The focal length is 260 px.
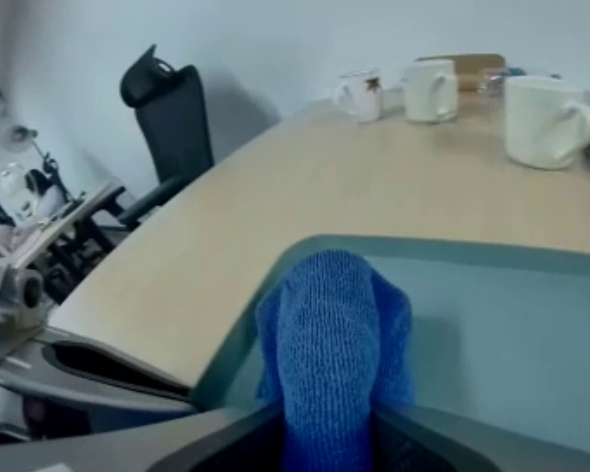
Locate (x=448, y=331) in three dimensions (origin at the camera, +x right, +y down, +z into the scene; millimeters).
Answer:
(87, 53, 124)

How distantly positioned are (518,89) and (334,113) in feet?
1.577

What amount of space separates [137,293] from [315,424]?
0.271 metres

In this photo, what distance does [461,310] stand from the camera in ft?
0.429

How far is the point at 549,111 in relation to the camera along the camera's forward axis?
0.174m

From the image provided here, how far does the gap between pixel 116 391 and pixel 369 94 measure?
1.752 ft

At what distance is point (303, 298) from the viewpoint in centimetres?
10.6

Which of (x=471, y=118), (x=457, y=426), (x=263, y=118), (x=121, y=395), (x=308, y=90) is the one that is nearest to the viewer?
(x=457, y=426)

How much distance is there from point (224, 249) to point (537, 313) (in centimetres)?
27.8

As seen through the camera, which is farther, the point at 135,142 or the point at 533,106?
the point at 135,142

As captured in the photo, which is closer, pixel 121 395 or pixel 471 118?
pixel 121 395

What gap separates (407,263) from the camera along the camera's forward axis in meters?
0.175

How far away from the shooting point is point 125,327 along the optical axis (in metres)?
0.233

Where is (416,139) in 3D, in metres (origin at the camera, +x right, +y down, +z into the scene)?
(0.177, -0.150, 0.358)

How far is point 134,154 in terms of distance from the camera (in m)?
1.676

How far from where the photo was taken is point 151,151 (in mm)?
1136

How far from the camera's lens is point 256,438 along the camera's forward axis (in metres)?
0.071

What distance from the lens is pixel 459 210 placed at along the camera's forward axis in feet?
0.672

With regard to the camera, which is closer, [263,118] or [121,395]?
[121,395]

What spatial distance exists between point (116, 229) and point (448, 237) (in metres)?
2.493

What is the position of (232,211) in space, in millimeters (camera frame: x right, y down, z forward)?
(-83, -33, 347)

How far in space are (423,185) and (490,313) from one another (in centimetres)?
16.5

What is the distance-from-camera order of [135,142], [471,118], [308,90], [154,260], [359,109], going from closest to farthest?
1. [154,260]
2. [471,118]
3. [359,109]
4. [308,90]
5. [135,142]
